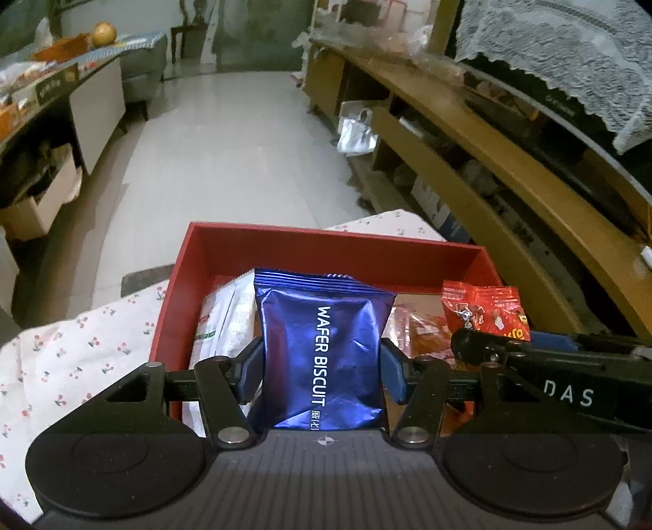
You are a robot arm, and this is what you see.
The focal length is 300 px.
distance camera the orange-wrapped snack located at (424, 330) ~258mm
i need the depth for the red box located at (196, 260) ~246mm
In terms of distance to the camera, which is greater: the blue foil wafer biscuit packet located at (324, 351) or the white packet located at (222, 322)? the white packet
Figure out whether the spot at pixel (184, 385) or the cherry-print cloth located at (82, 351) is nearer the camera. the spot at pixel (184, 385)
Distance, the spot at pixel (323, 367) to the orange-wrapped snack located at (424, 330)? ~150mm
